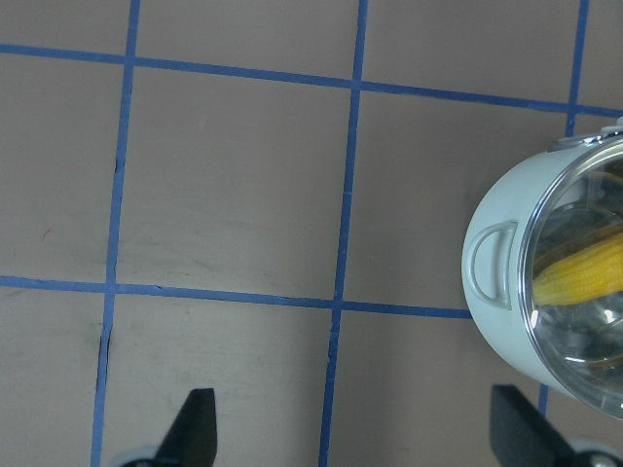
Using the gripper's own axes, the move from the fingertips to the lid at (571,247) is 244 millimeters to the right, 14 millimeters up and 290 millimeters forward.
